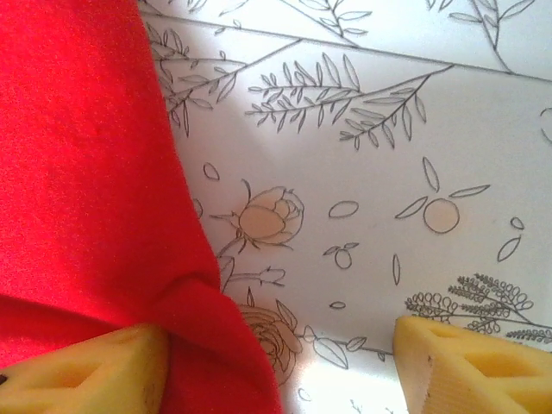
**how much to nudge the hand left or right for the red shirt at pixel x=86, y=191
Use inches. Reply in plain English.**
Seen from the wrist camera, the red shirt at pixel x=86, y=191 is offset from the fingertips by 2.2in to the left.

**Quick check: fingertips to the red shirt at pixel x=86, y=191, along the approach axis, how far (inches)? Reply in plain English.**
Only counting the approach direction, the red shirt at pixel x=86, y=191 is forward of the fingertip plane by 0.8in.

